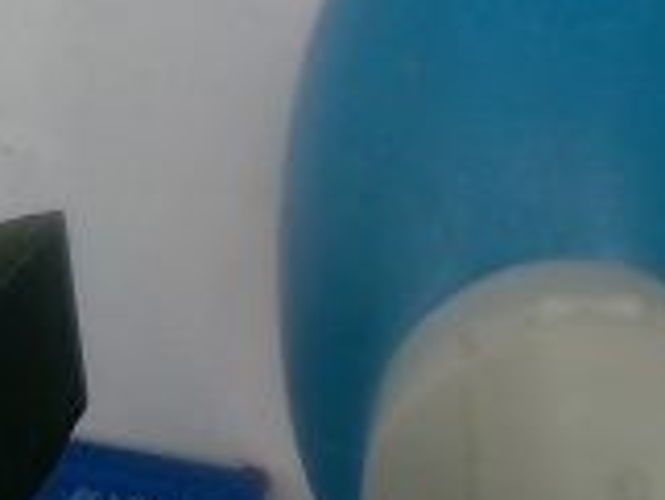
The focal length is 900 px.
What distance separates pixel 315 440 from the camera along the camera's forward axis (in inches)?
3.57

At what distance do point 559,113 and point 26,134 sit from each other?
0.208m

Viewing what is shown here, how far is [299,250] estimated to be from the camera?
89mm

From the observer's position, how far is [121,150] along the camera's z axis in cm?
25.3

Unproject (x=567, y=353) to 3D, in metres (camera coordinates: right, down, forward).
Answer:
(0.016, 0.007, 0.061)

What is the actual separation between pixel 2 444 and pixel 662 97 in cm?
6.7

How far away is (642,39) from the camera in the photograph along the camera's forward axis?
0.079 meters

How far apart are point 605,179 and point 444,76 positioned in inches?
0.67

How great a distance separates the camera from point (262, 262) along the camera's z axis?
26.0 centimetres

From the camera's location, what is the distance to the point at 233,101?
0.807 feet

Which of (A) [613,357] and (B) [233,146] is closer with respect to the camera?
(A) [613,357]

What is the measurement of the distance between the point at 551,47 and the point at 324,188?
0.025 m

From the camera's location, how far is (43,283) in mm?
92

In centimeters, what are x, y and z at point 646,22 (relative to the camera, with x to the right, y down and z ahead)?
(2.9, -2.1, 8.0)

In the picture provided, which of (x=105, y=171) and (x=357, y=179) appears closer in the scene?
(x=357, y=179)

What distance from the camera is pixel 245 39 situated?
24.0 cm

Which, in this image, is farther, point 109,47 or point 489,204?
point 109,47

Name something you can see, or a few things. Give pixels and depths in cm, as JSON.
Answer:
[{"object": "pale cap", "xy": [588, 493], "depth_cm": 5.7}]
